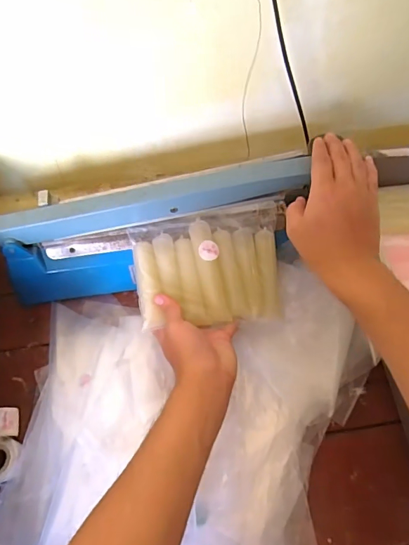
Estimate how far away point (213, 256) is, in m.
0.498
